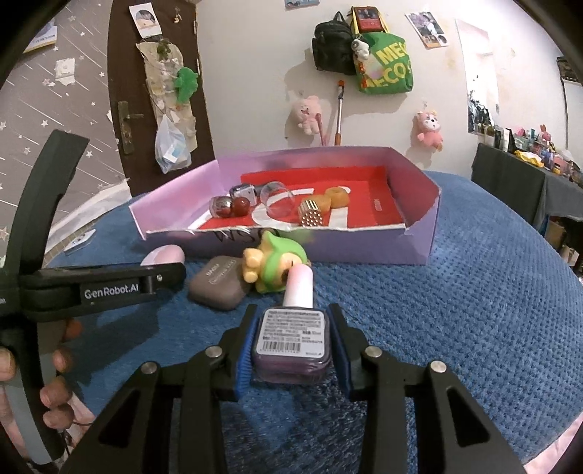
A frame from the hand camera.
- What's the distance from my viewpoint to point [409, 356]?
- 0.108 meters.
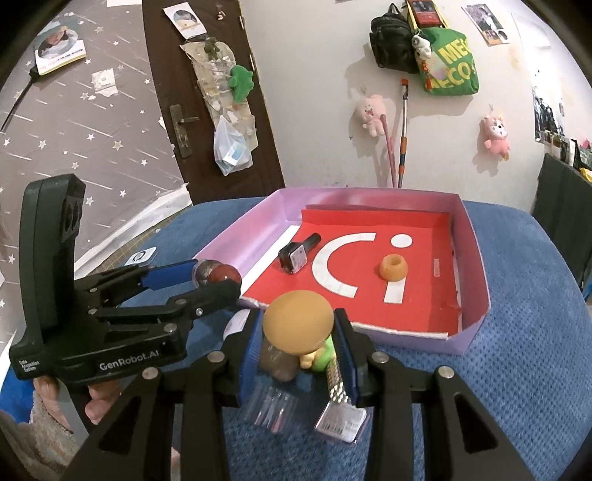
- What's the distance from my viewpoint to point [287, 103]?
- 1.229 meters.
